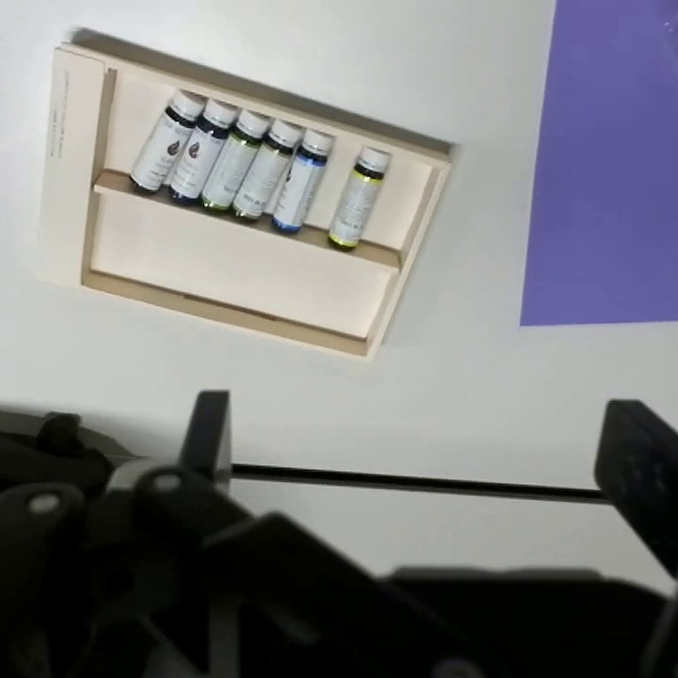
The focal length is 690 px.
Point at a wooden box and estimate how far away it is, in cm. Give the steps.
Position in the image: (150, 250)
Opposite edges: (47, 150), (413, 262)
Apparent size = sqrt((413 - 47)^2 + (262 - 150)^2) = 383 px
True size ≈ 28.5 cm
Depth = focal length * true size / apparent size = 690 * 28.5 / 383 = 51.3 cm
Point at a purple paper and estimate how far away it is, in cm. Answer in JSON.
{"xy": [669, 241], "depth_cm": 55.2}
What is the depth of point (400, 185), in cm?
53.0
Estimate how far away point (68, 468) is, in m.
0.614
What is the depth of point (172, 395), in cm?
64.4
